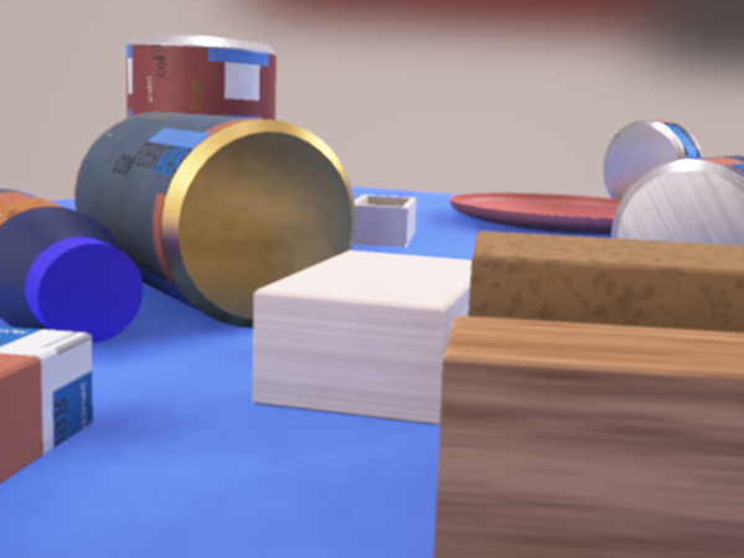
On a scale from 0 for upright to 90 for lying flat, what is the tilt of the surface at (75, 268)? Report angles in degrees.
~0 deg.

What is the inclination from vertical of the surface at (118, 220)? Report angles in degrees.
~3 deg.

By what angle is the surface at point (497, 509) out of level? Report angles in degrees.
~90 deg.

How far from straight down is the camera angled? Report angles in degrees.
~80 deg.

